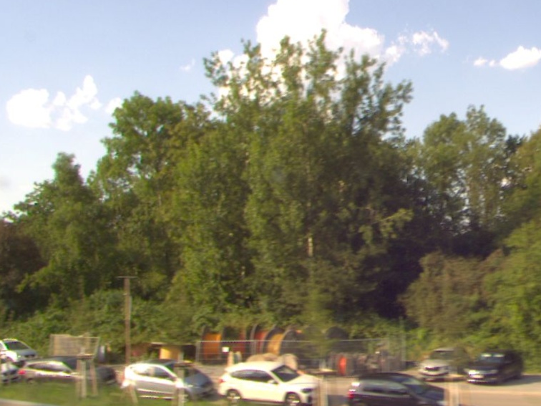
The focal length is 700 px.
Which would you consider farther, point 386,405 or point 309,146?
point 309,146

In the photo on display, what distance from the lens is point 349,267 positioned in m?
44.1

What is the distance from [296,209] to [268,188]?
2.95 m

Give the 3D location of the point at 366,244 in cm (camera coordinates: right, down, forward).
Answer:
(619, 254, 4568)

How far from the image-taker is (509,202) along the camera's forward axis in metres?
56.3

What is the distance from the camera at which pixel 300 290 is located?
4432 cm

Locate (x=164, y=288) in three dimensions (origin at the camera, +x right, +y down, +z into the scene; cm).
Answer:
(-809, 655, 5807)

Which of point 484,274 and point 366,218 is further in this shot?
point 366,218

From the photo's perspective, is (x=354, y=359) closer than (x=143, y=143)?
Yes

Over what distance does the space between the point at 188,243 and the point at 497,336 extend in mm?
25225

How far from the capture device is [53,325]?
5200cm

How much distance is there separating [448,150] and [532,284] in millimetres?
25383

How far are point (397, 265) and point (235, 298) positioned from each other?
16060 millimetres

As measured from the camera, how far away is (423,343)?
4190 centimetres

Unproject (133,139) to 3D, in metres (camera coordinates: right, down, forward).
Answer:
(-11.31, -5.01, 65.87)

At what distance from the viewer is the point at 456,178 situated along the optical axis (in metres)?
67.2

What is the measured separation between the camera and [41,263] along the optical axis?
5801cm

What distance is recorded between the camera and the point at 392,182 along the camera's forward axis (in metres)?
54.1

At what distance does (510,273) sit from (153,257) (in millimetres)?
30571

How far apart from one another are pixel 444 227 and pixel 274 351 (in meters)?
21.9

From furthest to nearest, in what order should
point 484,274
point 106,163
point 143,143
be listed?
point 106,163
point 143,143
point 484,274

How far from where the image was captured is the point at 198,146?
177 feet

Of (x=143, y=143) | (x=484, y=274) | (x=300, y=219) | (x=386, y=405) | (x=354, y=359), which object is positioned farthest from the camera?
(x=143, y=143)
